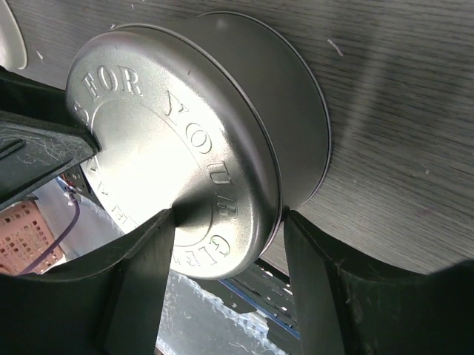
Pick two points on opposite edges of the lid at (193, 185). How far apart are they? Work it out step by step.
True span ~ 11.9 cm
Endpoints: (104, 34), (242, 269)
Span in the image = sqrt((242 - 104)**2 + (269 - 34)**2) = 273 px
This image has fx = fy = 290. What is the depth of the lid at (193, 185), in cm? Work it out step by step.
Distance from the camera = focal length * true span / span in the image = 290 * 11.9 / 273 = 12.6 cm
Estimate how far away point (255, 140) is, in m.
0.106
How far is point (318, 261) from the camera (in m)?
0.086
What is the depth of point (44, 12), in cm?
26.4
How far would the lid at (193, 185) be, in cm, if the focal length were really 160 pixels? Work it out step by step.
Distance from the camera = focal length * true span / span in the image = 160 * 11.9 / 273 = 7.0 cm
